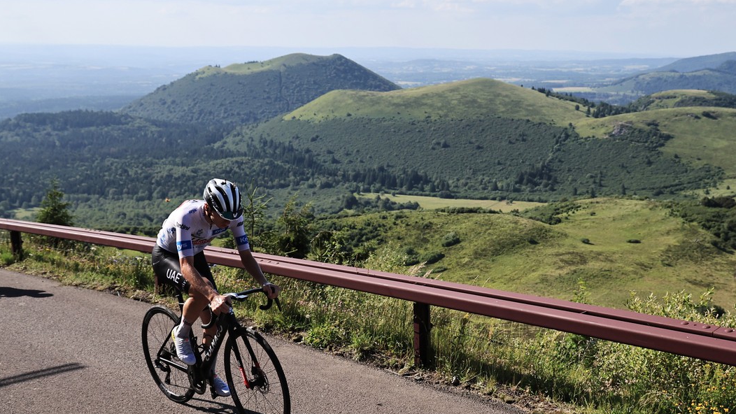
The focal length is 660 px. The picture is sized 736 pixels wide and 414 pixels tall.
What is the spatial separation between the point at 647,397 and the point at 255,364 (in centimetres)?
311

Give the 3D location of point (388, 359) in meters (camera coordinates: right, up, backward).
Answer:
(0.21, -1.54, -6.64)

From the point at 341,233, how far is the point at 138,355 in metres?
13.9

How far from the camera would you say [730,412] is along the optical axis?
480 centimetres

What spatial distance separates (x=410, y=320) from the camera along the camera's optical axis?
23.3 feet

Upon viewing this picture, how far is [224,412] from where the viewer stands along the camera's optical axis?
5.56 meters

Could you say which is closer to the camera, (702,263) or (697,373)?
(697,373)

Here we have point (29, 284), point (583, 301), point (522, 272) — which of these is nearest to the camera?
point (583, 301)

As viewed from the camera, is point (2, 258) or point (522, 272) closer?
point (2, 258)

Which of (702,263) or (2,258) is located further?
(702,263)

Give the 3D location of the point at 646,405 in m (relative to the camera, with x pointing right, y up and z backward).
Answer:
(2.19, -1.57, -5.26)

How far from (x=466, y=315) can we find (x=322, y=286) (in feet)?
7.77

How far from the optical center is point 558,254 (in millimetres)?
76352

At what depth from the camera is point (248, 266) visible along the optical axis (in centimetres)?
527

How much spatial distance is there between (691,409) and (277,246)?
10.6 meters

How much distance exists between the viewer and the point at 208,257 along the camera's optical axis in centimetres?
838

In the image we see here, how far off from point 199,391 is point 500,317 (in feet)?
8.91

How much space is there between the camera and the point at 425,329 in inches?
254

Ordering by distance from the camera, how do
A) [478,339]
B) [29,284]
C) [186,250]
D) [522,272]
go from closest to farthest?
[186,250], [478,339], [29,284], [522,272]

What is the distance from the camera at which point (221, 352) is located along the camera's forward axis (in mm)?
5490

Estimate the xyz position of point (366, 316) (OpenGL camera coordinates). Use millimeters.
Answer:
(-15, -1222, -7316)

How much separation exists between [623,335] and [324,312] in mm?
3528

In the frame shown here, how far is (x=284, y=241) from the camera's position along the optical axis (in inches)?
679
